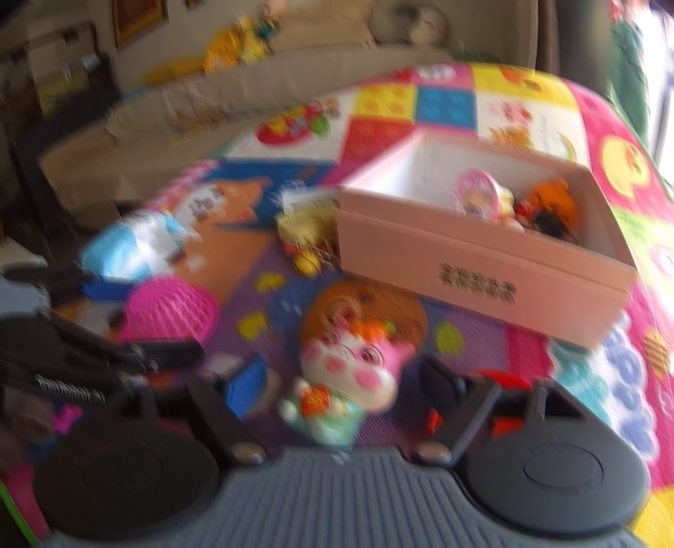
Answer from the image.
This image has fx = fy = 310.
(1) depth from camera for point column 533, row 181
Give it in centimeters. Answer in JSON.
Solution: {"value_cm": 28}
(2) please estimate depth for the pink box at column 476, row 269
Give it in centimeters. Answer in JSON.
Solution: {"value_cm": 18}
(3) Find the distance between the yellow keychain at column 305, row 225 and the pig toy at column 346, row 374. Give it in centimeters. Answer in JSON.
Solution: {"value_cm": 15}
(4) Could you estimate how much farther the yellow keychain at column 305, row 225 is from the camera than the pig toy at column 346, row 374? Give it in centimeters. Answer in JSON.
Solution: {"value_cm": 12}
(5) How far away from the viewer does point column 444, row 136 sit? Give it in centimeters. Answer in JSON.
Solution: {"value_cm": 31}
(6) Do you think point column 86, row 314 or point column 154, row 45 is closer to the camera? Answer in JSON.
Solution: {"value": "point column 86, row 314"}
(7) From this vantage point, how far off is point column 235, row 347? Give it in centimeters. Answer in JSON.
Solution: {"value_cm": 19}
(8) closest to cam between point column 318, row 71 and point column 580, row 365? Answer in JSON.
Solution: {"value": "point column 580, row 365"}
